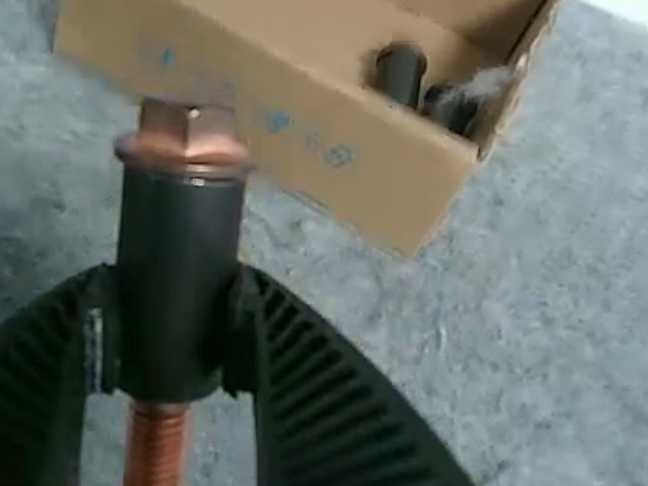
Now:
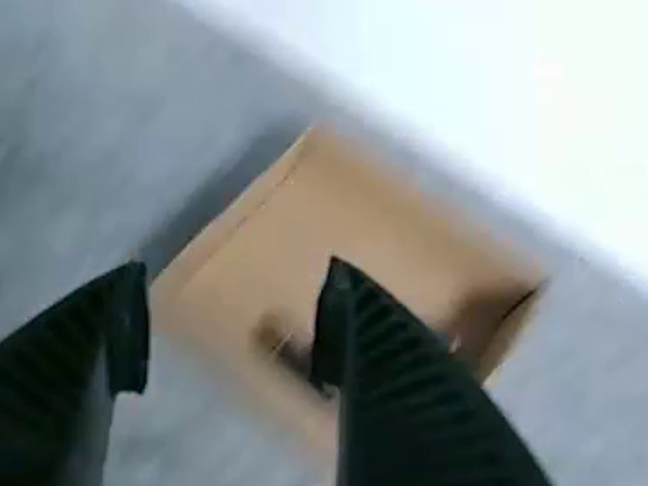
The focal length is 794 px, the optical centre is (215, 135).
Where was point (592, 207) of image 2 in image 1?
out of view
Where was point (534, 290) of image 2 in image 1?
out of view
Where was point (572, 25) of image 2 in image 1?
out of view
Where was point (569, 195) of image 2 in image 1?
out of view
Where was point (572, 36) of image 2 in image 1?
out of view
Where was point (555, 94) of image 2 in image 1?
out of view
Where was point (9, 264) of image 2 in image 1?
out of view
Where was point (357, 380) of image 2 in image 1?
on the gripper
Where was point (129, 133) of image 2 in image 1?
out of view
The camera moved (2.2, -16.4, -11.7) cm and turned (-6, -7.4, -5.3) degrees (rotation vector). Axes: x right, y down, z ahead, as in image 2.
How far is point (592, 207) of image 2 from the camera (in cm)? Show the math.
In image 1: out of view, so can't triangulate
Depth by eye ≈ 49.2 cm
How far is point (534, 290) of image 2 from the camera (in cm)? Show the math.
In image 1: out of view, so can't triangulate
Depth by eye ≈ 42.6 cm
